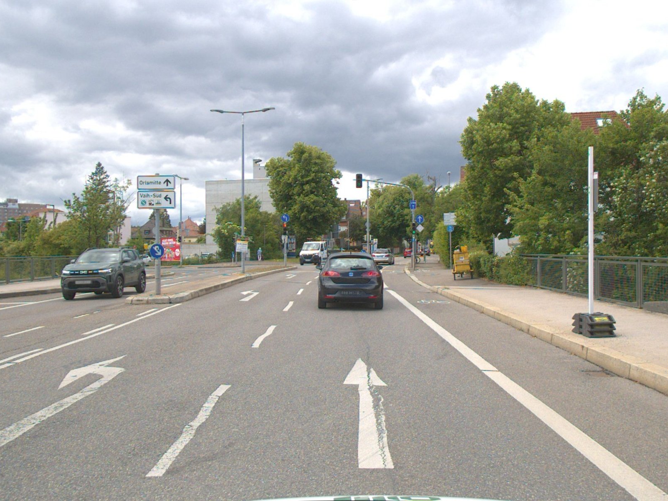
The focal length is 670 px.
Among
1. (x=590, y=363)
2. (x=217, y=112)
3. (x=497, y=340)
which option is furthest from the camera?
(x=217, y=112)

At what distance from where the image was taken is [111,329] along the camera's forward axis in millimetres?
13486

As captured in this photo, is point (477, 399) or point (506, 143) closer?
point (477, 399)

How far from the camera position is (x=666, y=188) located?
19681mm

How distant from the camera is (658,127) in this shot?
2100 cm

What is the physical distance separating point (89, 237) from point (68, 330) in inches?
1534

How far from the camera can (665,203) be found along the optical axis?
777 inches

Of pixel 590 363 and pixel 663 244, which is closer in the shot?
pixel 590 363

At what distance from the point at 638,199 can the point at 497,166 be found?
6.64 metres

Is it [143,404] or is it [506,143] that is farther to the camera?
[506,143]

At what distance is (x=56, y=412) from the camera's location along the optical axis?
646 cm

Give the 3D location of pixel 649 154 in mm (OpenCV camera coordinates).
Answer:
(9514, -2758, 20048)

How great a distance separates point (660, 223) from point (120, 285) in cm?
1722

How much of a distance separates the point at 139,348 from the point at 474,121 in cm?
2121

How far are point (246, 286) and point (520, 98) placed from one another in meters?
13.6

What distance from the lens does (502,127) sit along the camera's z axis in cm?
2712

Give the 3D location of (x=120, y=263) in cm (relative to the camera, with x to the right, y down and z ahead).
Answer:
(-733, 42, 2330)

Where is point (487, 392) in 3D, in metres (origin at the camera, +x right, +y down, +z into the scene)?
(1.71, 1.50, 7.45)

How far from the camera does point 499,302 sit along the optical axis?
712 inches

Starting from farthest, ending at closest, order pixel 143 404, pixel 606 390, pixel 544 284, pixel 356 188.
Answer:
pixel 356 188, pixel 544 284, pixel 606 390, pixel 143 404

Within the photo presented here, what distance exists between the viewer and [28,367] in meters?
9.06

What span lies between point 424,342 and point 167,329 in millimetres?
5135

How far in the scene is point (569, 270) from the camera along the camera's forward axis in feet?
68.1
